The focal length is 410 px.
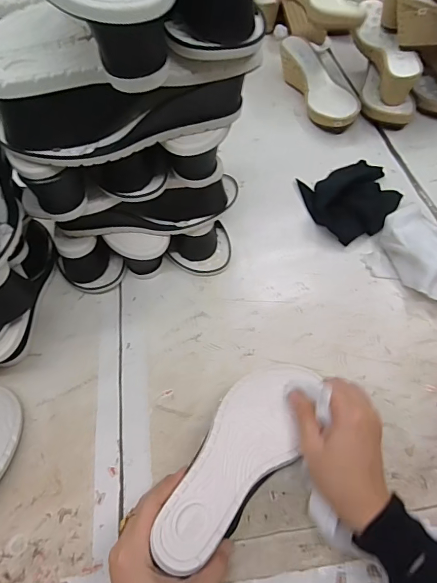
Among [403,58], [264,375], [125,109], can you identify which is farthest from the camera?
[403,58]

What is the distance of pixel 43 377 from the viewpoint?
0.46 meters

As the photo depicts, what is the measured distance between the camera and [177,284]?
0.53 meters

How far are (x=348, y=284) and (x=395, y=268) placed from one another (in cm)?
6.2

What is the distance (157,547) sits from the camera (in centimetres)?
29.2

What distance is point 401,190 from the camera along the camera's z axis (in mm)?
577

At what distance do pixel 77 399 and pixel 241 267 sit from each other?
0.836 ft

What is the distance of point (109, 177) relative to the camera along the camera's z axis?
1.430 feet

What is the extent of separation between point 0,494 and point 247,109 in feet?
2.24

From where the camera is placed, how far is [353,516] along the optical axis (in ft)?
1.06

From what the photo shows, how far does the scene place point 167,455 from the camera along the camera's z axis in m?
0.40

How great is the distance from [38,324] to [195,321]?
0.631 feet

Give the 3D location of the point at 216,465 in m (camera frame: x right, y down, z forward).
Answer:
(-0.001, 0.146, 0.340)

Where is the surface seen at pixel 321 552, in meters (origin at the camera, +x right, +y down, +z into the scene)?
(0.089, 0.225, 0.350)

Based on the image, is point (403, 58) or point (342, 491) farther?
point (403, 58)

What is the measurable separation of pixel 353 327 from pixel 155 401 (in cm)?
23.9

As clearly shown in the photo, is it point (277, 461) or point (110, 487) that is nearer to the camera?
point (277, 461)

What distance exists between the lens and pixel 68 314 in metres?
0.51

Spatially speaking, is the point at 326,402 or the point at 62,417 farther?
the point at 62,417

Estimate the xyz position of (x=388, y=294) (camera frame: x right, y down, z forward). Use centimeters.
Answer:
(20.4, 0.4, 48.8)

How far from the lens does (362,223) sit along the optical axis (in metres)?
0.53

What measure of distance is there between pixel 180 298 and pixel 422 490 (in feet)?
1.06

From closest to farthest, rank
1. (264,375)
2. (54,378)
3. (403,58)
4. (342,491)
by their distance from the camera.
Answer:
(342,491)
(264,375)
(54,378)
(403,58)
